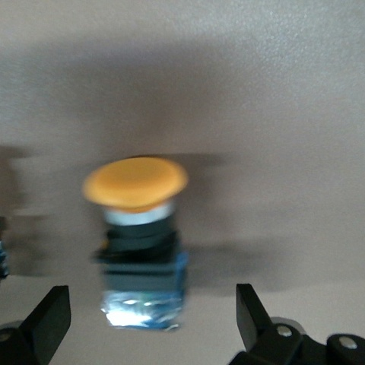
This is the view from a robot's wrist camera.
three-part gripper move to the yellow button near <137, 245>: left 0.004 m; up 0.037 m; back 0.033 m
